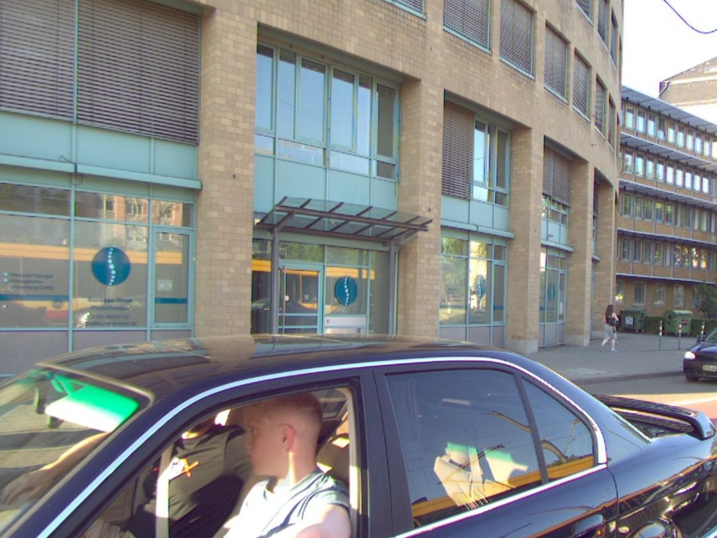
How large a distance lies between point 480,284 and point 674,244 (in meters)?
38.4

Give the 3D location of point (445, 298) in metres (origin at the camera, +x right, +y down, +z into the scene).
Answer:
(2.44, 0.79, 18.44)

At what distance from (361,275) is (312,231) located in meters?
2.16

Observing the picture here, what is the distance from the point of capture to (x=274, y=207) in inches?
528

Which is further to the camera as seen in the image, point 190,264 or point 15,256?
point 190,264

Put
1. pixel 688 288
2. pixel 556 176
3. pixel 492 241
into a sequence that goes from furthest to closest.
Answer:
pixel 688 288
pixel 556 176
pixel 492 241

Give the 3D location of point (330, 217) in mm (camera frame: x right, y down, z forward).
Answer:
(-618, -1132, 15626)

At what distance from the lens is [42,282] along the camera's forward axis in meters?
12.1

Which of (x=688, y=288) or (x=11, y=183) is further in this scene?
(x=688, y=288)

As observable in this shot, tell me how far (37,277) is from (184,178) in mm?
3132

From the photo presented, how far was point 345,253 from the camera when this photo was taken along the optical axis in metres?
16.0

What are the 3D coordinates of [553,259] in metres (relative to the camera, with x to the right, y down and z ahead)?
(7.61, -0.33, 25.73)

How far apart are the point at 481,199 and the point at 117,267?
1092cm

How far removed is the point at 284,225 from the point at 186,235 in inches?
80.8

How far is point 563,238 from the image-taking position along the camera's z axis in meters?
24.8

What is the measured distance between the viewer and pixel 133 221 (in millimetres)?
15860

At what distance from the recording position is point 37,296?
39.4ft

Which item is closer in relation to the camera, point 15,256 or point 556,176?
point 15,256

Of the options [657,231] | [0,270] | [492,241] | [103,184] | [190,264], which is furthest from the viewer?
[657,231]

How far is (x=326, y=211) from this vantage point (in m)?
14.1

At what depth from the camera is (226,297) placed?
43.3 ft

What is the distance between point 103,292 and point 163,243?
146 cm

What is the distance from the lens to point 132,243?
42.6 feet
